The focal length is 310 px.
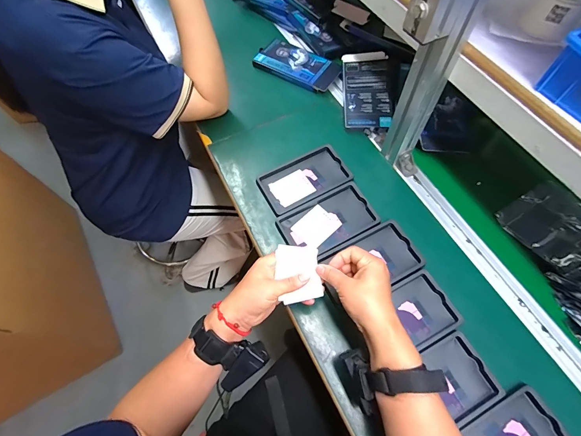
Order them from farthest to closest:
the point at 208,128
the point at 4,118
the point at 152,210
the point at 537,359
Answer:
the point at 4,118
the point at 152,210
the point at 208,128
the point at 537,359

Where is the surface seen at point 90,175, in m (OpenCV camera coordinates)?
(-0.444, -0.094, 0.679)

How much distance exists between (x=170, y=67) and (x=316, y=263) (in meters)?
0.415

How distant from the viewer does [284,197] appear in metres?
0.556

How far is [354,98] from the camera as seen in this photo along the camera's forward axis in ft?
2.056

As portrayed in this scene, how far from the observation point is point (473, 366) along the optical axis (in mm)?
431

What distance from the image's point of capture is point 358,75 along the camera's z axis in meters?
0.639

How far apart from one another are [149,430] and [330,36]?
0.809m

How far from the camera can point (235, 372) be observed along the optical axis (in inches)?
15.49

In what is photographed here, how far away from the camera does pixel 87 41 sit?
16.64 inches

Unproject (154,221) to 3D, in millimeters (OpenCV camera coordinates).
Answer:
(-348, 9, 785)

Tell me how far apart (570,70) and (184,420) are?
1.940 feet

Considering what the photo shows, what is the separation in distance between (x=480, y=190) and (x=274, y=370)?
51.3 cm

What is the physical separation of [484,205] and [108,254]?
1.335 metres

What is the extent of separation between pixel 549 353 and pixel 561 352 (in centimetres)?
1.5

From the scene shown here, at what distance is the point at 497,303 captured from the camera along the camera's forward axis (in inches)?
18.87

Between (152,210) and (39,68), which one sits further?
(152,210)

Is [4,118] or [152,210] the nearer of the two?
[152,210]

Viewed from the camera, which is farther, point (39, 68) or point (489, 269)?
point (489, 269)

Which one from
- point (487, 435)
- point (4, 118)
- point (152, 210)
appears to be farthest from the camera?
point (4, 118)

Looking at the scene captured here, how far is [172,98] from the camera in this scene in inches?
20.98

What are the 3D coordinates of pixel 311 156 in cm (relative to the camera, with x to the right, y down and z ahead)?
(4.0, -11.8, 58.9)

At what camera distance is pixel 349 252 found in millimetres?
415
